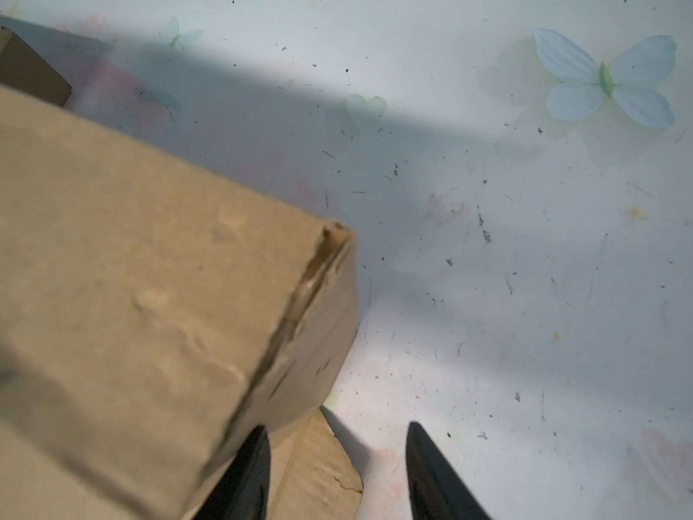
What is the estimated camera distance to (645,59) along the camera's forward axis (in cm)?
25.2

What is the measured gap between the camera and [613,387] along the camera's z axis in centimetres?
19.1

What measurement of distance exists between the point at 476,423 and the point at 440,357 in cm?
4.2

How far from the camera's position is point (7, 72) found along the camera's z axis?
0.224 meters

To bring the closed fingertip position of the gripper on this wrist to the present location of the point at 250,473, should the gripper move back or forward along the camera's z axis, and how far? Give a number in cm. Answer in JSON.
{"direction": "back", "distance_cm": 2.3}

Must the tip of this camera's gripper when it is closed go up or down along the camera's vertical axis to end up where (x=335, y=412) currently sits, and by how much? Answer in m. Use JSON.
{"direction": "down", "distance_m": 0.040}

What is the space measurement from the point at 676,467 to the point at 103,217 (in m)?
0.307

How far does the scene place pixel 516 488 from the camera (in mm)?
177

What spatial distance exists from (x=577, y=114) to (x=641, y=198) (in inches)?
2.93

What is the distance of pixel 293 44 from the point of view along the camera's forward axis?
0.893 ft

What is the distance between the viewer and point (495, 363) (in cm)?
19.6

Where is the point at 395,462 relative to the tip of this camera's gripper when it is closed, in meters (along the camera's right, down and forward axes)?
(0.036, 0.066, 0.090)

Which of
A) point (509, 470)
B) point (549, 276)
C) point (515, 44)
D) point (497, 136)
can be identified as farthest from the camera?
point (515, 44)

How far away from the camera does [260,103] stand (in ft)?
0.844

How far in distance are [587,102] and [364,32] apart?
19.0 centimetres

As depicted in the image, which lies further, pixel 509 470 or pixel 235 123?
pixel 235 123

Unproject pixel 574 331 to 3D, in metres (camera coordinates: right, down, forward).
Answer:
(0.151, 0.045, 0.200)

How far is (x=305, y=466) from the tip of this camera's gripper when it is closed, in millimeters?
115

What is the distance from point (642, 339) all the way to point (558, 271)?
0.206ft

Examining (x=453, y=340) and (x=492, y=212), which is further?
(x=492, y=212)

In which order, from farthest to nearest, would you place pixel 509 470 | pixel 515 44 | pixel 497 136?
1. pixel 515 44
2. pixel 497 136
3. pixel 509 470

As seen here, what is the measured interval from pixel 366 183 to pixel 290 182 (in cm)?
6.1

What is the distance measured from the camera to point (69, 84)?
0.268 metres

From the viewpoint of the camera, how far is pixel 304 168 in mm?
239

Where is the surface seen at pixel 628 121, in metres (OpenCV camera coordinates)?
(0.215, -0.099, 0.239)

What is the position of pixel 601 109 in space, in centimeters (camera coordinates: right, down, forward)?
(19.7, -10.9, 24.2)

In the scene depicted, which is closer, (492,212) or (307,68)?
(492,212)
